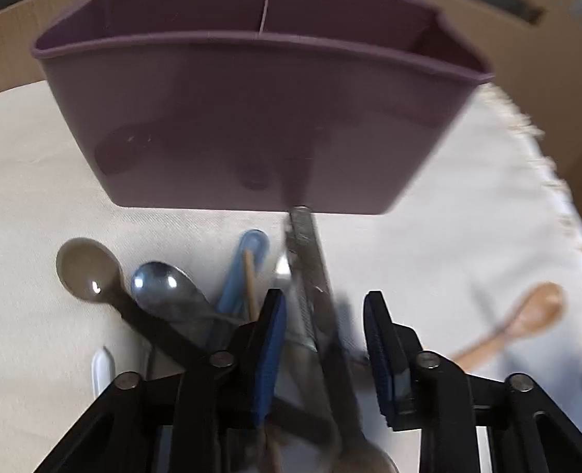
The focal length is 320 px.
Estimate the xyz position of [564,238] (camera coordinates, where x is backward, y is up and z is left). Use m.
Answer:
(-0.184, -0.006, -0.214)

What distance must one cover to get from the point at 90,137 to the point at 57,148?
10.1 cm

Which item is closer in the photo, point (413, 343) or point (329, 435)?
point (413, 343)

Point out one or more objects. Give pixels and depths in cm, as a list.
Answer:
- steel spoon [167, 287]: 13.5 cm
- dark flat handle [310, 259]: 15.6 cm

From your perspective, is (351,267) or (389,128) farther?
(351,267)

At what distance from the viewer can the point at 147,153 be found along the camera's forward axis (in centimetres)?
12.8

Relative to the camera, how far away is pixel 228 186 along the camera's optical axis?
152mm

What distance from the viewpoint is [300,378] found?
0.133 m

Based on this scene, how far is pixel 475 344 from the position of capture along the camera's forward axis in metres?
0.146

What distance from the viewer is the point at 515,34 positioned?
0.230 m

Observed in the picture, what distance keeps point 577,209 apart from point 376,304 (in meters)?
0.777

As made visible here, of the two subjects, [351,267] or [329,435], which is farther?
[351,267]

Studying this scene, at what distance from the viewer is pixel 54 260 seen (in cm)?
14.3

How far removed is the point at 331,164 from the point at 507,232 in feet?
0.463

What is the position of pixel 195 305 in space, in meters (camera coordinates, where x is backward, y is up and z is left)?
(-0.138, -0.031, 0.043)

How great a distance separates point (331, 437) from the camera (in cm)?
11.6

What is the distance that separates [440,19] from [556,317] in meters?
0.196

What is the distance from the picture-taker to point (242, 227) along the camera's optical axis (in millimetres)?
168
